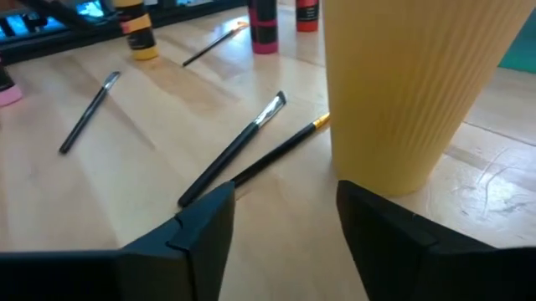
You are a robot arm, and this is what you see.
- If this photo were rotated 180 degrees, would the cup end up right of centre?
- no
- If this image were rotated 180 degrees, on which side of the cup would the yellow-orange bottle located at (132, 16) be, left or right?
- right
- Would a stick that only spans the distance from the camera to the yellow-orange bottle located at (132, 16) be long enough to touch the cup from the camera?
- yes
